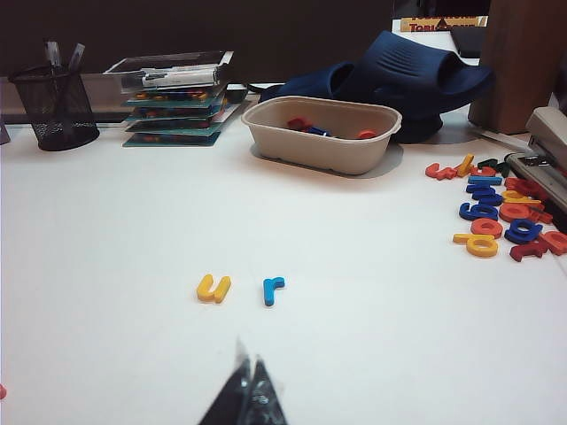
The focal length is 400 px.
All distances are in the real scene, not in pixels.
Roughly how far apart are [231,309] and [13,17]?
71.1cm

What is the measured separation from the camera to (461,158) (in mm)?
474

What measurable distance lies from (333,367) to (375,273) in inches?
3.68

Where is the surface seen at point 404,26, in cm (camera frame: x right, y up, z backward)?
(32.2, 51.5, -112.7)

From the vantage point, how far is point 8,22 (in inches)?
27.33

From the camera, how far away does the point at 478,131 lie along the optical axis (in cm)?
52.7

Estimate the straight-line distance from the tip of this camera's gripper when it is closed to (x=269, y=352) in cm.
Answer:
17.5

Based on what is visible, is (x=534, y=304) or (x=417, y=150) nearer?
(x=534, y=304)

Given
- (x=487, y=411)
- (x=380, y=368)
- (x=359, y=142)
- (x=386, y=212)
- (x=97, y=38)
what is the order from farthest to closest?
(x=97, y=38) → (x=359, y=142) → (x=386, y=212) → (x=380, y=368) → (x=487, y=411)

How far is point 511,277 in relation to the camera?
1.002 ft

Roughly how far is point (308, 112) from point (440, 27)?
0.76 m

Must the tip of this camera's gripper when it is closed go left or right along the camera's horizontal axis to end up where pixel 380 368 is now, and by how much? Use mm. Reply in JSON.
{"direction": "right", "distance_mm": 65}

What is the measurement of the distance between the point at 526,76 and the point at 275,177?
1.059ft

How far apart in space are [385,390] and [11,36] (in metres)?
0.83

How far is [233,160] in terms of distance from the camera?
0.51 metres

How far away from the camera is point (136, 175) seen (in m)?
0.49

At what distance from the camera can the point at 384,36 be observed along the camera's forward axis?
0.50m

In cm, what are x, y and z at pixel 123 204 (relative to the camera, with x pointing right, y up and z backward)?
(-17.6, 0.7, -43.1)

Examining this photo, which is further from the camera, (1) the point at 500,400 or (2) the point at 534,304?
(2) the point at 534,304

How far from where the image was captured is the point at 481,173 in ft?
1.42

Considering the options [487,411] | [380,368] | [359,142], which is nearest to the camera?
[487,411]

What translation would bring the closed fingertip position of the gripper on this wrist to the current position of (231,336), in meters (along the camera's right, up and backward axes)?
(-0.030, -0.048, -0.178)

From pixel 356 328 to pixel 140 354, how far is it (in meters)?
0.14

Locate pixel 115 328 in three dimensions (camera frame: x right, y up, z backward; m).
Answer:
(-0.122, -0.083, -0.286)

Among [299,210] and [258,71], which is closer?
[299,210]

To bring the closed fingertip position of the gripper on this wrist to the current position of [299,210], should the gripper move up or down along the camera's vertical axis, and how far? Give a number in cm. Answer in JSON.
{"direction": "up", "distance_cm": 3.8}

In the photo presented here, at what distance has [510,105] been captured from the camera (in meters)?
0.50
